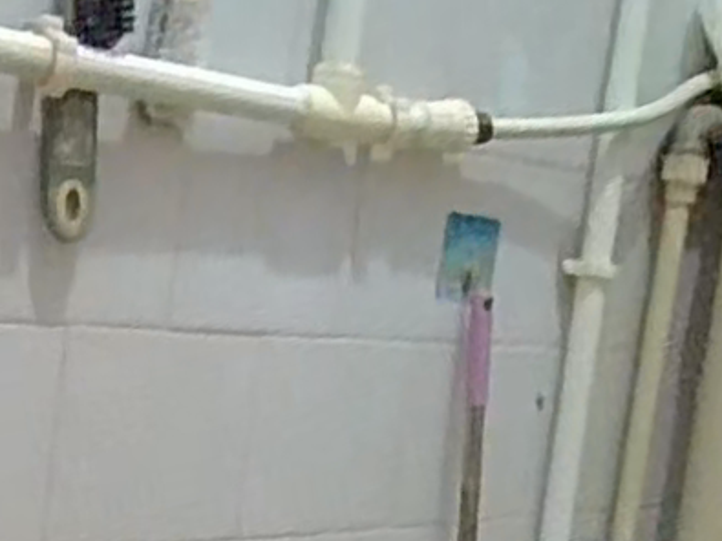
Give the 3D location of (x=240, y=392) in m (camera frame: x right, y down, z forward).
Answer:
(-0.084, 0.084, 0.848)

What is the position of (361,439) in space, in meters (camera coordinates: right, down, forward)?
(0.000, 0.126, 0.914)

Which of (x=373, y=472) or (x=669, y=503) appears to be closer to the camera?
(x=373, y=472)

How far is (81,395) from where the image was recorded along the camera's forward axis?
2.586 feet

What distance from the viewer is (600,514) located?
3.615 ft

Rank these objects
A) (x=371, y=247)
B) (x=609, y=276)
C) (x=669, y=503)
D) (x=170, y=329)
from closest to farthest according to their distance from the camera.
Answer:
(x=170, y=329)
(x=371, y=247)
(x=609, y=276)
(x=669, y=503)

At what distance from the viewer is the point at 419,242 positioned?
95.7 centimetres

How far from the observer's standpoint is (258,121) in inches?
32.72

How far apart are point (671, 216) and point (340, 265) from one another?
379mm

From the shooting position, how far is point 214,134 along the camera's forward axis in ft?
2.685

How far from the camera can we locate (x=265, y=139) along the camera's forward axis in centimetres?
83.9

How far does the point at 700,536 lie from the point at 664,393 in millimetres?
131

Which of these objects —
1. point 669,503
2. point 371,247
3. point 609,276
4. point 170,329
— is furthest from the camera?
point 669,503

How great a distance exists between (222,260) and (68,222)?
5.27 inches

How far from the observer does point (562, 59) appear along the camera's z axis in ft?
3.432

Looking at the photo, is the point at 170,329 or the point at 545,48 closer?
the point at 170,329

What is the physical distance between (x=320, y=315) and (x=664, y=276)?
37.7cm

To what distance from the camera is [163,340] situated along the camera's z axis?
0.814 metres

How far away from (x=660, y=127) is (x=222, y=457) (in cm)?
51.5

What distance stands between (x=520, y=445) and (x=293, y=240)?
1.029 feet

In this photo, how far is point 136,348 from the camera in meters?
0.805

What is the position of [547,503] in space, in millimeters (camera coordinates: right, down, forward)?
(161, 202, 1064)
